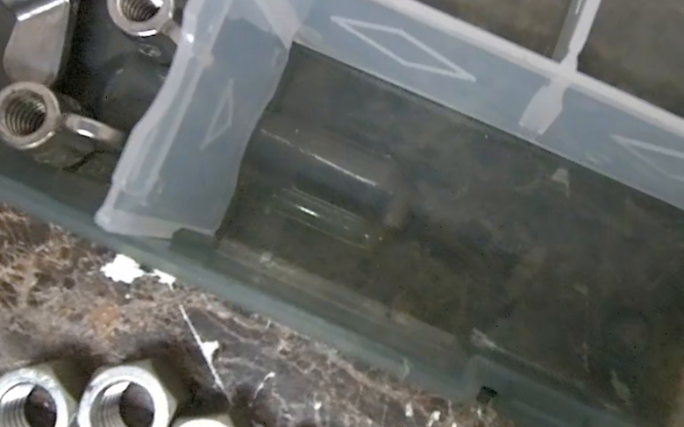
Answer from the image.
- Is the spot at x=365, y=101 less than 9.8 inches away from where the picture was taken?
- Yes.
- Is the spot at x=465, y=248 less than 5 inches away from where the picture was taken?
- No.
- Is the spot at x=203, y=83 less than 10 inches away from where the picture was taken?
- Yes.
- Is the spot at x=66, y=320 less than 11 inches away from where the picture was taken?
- Yes.
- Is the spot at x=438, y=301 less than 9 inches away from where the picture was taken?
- Yes.
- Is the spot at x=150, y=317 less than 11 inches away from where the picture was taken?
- Yes.
